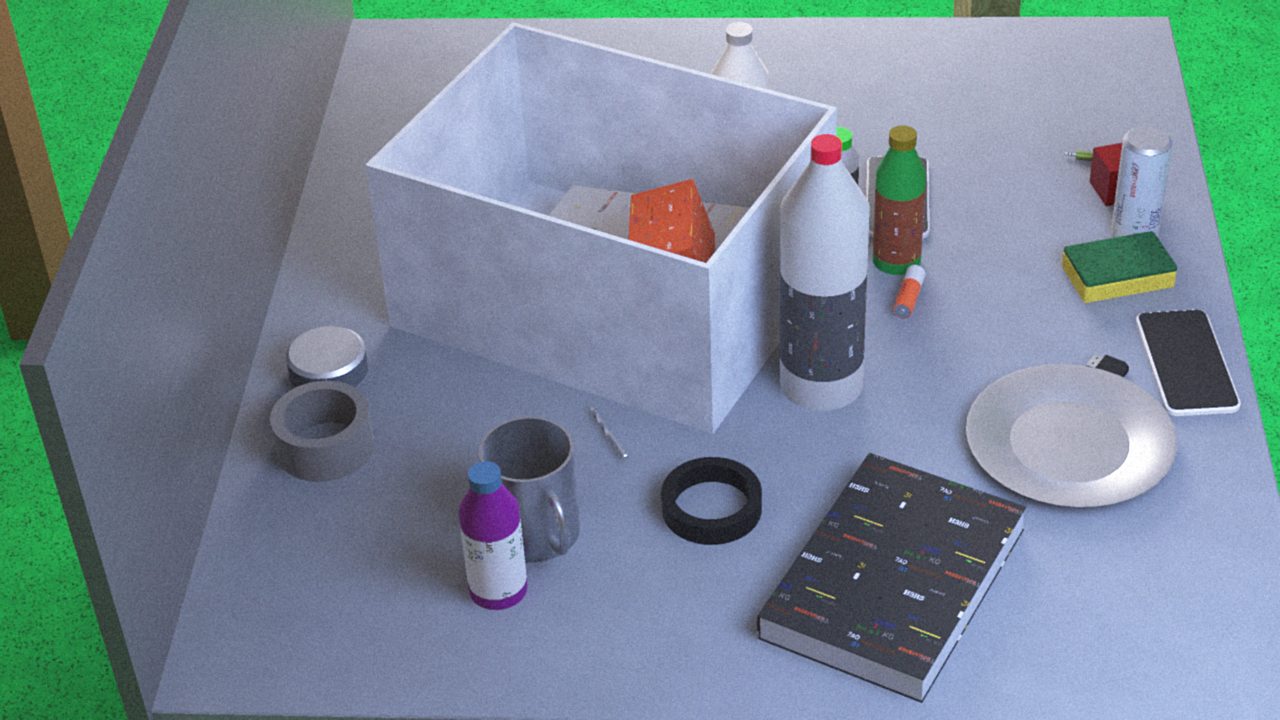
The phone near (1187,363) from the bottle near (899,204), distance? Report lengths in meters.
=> My estimate is 0.35 m.
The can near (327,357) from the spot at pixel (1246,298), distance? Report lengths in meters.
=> My estimate is 1.73 m.
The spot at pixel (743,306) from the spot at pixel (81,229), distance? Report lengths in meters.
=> My estimate is 0.70 m.
